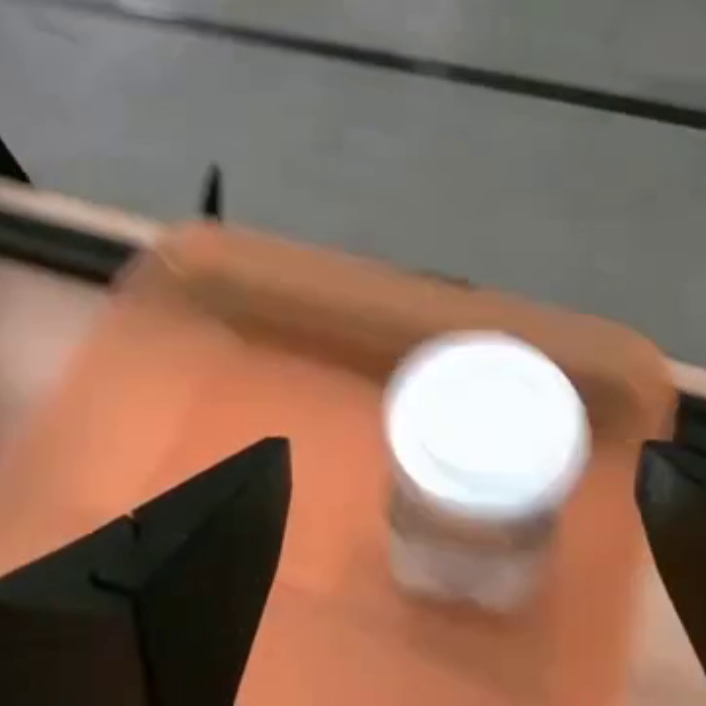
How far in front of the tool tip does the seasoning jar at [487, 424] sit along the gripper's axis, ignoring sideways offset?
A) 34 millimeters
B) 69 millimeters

A

